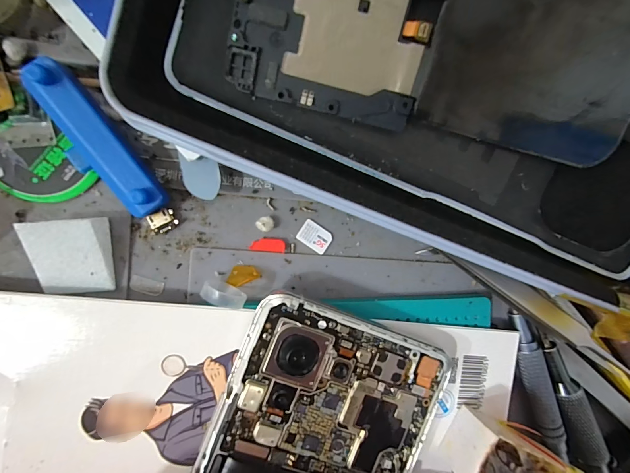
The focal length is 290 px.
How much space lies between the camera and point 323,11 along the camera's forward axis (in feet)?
0.257

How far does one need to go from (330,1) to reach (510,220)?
0.083m

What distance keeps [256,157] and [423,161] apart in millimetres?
50

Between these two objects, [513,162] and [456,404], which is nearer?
[513,162]

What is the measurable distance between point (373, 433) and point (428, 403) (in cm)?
2.3

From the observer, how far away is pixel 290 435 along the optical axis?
10.0 cm

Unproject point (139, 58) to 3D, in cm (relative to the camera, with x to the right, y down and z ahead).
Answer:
(-4.6, -4.6, 7.6)

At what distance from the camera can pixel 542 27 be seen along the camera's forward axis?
0.079 meters

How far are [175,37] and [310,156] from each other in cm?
4.9

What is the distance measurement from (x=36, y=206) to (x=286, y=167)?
0.282 ft

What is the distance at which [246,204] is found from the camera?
0.108 meters

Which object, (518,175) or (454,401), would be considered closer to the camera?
(518,175)

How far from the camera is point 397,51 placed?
80mm

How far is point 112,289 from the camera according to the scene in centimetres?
9.9

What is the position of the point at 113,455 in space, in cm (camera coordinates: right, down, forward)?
(-6.6, 7.2, 9.7)

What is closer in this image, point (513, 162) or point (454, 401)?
point (513, 162)

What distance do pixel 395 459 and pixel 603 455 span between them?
9.5 centimetres

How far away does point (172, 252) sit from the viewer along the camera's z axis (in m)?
0.105

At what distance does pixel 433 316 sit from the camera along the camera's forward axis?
11.5 cm

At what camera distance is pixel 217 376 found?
0.333ft

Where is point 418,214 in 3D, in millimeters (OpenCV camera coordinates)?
(30, -6, 85)
